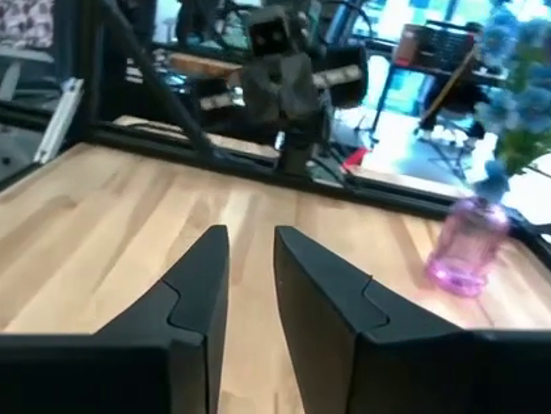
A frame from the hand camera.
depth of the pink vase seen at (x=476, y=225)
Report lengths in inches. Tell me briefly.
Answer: The distance from the camera to the pink vase seen at (x=476, y=225) is 18.7 inches.
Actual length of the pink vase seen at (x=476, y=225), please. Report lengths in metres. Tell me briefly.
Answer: The span of the pink vase seen at (x=476, y=225) along its longest direction is 0.114 metres.
